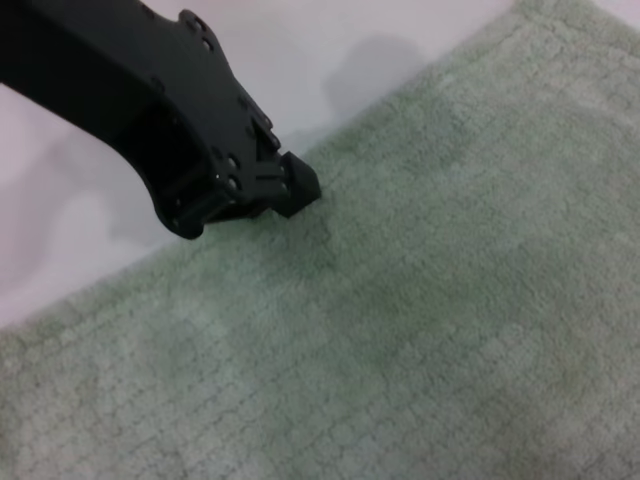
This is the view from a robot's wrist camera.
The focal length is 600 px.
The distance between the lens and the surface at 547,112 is 0.276 meters.
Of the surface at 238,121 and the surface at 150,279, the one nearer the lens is the surface at 238,121.
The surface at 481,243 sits 0.245 meters from the camera.
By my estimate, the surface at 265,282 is 0.244 meters from the camera.
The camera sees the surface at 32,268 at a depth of 0.260 meters.
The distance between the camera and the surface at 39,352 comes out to 0.235 meters.
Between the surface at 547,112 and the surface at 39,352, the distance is 0.237 meters.
